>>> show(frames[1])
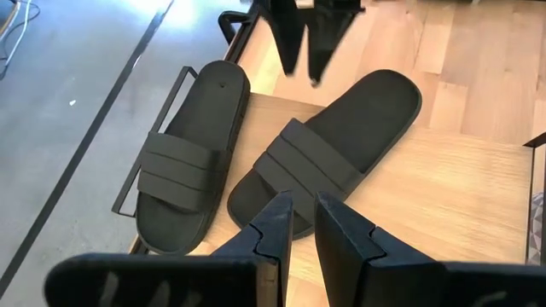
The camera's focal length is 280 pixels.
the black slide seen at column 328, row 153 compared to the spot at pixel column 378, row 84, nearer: the black slide seen at column 328, row 153
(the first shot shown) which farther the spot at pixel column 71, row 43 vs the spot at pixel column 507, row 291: the spot at pixel column 71, row 43
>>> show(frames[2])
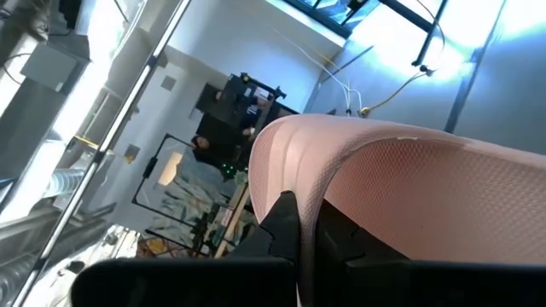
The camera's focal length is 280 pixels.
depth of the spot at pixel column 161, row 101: 417.2 cm
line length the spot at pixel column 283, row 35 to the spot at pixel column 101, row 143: 322.2 cm
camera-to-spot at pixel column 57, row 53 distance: 236.4 cm
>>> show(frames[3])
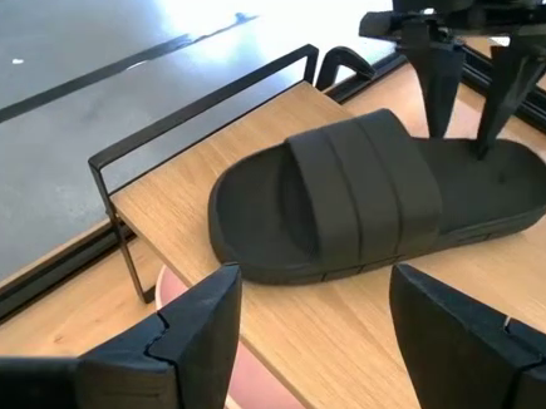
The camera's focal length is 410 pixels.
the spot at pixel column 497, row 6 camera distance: 26.9 cm
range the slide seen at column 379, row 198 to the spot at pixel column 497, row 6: 16.2 cm
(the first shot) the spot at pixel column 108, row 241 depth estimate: 144.5 cm
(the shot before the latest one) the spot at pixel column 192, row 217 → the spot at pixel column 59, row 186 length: 165.4 cm
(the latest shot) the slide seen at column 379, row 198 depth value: 22.4 cm
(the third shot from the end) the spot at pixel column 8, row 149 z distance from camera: 181.6 cm
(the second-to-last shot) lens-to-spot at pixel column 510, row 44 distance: 171.0 cm
